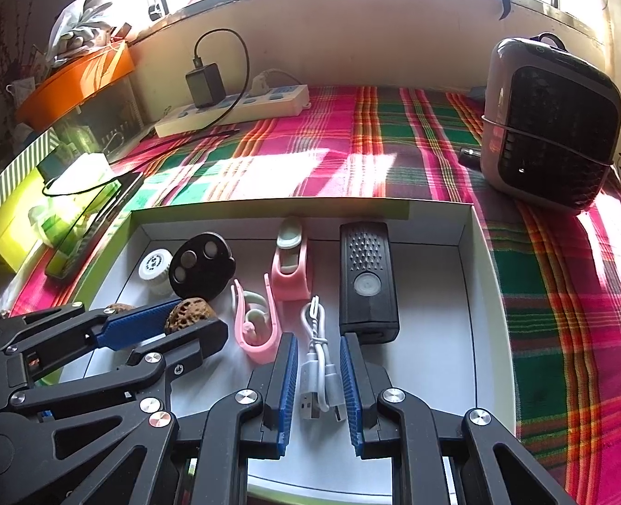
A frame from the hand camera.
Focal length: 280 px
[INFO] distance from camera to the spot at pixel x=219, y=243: 0.16 meters
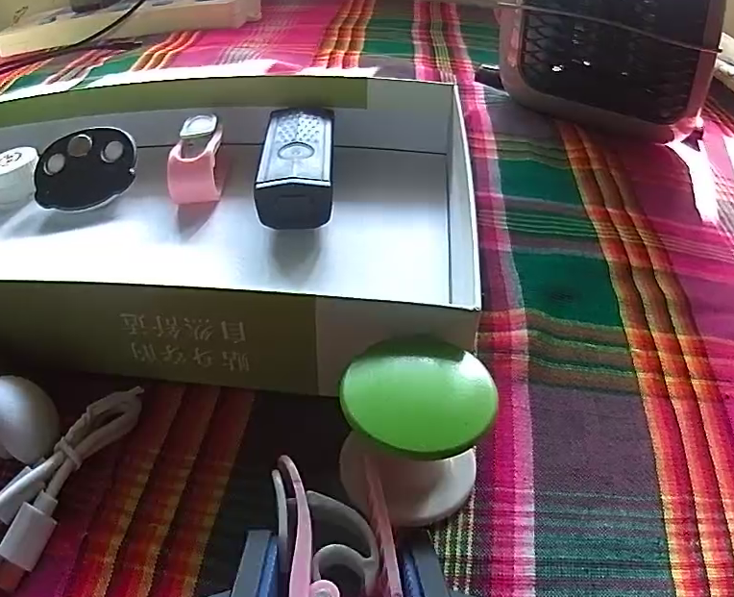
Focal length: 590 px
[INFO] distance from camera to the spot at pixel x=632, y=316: 0.19 meters
